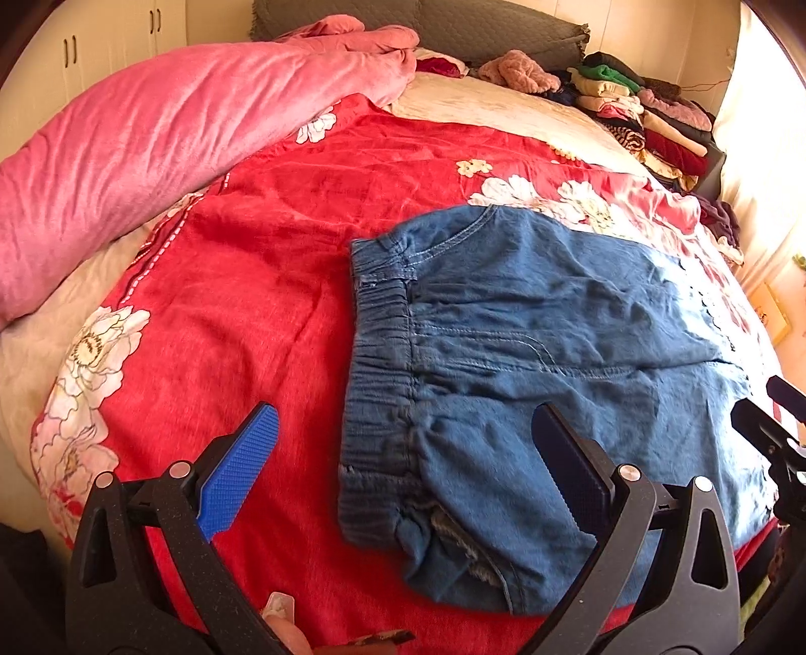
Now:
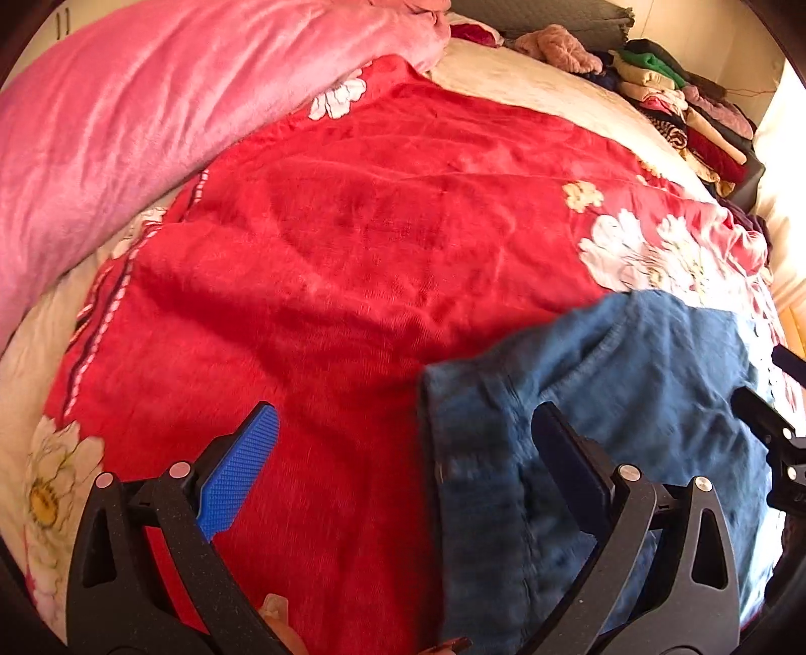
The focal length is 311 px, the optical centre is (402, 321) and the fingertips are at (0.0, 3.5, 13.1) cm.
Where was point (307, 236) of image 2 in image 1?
[295, 198]
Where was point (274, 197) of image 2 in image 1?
[276, 180]
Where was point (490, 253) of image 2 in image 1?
[399, 200]
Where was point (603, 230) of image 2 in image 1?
[492, 187]
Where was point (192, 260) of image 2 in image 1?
[228, 208]
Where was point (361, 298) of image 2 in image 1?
[323, 221]
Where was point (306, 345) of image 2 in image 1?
[291, 245]
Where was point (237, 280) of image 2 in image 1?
[255, 216]
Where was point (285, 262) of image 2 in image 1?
[282, 209]
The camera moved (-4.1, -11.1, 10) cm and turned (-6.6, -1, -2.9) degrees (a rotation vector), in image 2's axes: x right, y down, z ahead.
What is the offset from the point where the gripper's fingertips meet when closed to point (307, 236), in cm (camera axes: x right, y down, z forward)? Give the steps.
In image 1: (295, 198)
Lens distortion: too large to triangulate
Depth by eye ~ 16.4 cm
Right of the camera ~ -5.3 cm
Down from the camera ~ -4.8 cm
From the fingertips = (right, down, depth) - fingertips = (-5.3, -4.8, 16.4) - (0.0, 3.5, 13.1) = (-5.3, -8.3, 3.3) cm
Is that point where the fingertips would close? no
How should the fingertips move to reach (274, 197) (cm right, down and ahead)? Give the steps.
In image 1: (276, 180)
Lens distortion: too large to triangulate
Depth by eye ~ 17.1 cm
Right of the camera ~ -7.9 cm
Down from the camera ~ -7.7 cm
From the fingertips = (right, down, depth) - fingertips = (-7.9, -7.7, 17.1) - (0.0, 3.5, 13.1) = (-7.9, -11.2, 4.0) cm
Is that point where the fingertips would close? no
